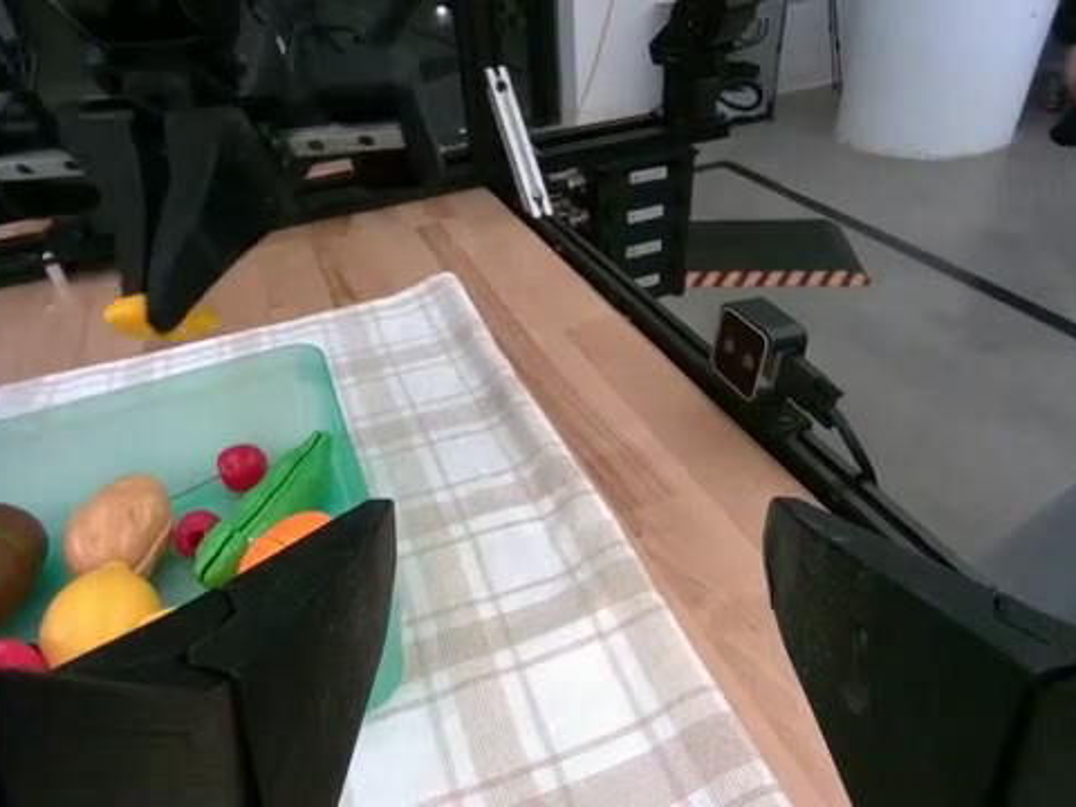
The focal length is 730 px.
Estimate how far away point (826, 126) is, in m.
3.601
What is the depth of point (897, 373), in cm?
189.6
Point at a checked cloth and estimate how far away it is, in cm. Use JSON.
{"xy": [557, 707], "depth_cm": 27.3}
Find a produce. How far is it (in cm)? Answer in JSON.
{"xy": [292, 492], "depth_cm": 34.2}
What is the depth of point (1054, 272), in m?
2.286
